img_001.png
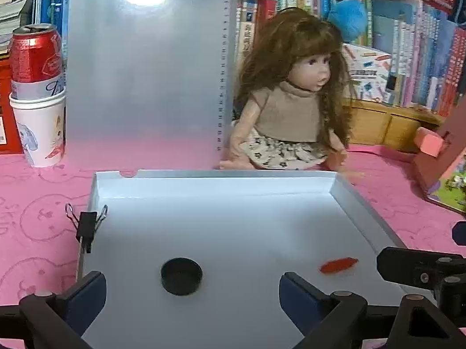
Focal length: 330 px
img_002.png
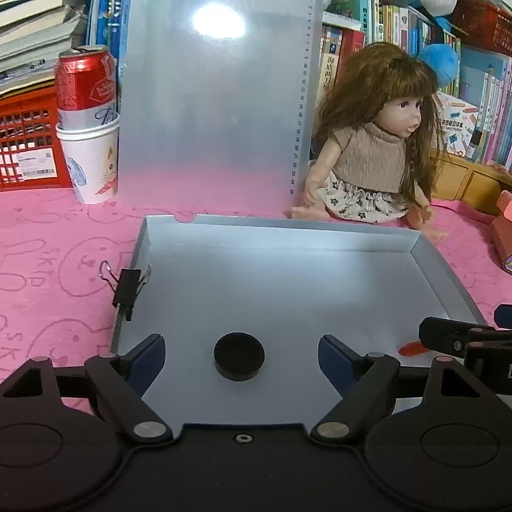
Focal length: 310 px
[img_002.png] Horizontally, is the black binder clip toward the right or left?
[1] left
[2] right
[1]
